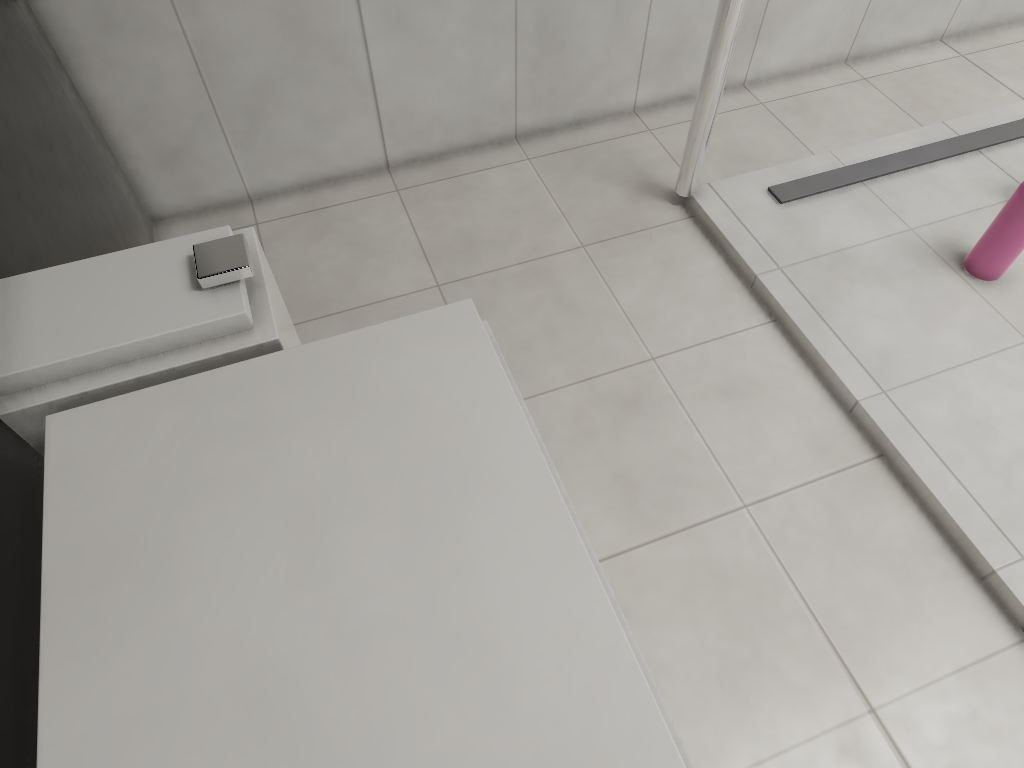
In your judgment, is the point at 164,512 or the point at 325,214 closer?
the point at 164,512

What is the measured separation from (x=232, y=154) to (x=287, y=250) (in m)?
0.218

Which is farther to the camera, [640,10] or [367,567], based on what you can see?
[640,10]

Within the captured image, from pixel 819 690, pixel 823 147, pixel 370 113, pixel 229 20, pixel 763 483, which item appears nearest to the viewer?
pixel 819 690

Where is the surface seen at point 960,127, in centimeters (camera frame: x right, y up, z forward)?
(100.1, 57.3, 152.2)

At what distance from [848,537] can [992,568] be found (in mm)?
181

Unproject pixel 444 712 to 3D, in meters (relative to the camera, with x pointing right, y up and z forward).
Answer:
(-0.046, -0.224, 0.465)

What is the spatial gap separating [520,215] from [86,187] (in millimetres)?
765

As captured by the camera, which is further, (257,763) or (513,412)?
(513,412)

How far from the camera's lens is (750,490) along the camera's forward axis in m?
1.046

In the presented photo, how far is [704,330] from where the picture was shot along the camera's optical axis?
4.036ft

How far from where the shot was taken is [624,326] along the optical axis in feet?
4.056

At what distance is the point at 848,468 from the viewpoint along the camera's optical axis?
106.7 cm

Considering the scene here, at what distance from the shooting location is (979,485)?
101.1cm

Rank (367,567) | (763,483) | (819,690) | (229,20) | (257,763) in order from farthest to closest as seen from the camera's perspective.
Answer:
(229,20)
(763,483)
(819,690)
(367,567)
(257,763)

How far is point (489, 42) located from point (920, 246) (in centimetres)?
92.8

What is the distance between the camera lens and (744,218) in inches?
53.19

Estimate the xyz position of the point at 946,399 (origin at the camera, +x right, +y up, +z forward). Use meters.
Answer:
(0.701, -0.025, 1.100)

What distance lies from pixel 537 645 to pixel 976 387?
984mm

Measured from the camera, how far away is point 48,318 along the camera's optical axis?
639mm

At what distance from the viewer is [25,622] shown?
0.555m

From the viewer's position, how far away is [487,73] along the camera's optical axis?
1.411m

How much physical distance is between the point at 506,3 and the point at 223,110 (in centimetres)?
57.5
